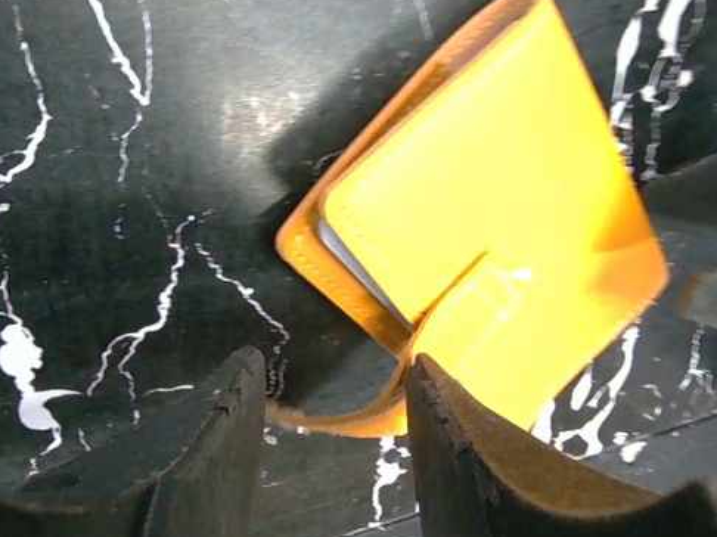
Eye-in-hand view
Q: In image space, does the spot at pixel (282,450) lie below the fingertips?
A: yes
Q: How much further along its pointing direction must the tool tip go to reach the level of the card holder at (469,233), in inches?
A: ~0.8 inches
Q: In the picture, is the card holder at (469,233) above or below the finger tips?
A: above
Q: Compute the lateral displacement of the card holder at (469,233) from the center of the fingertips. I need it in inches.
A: 1.3 inches right
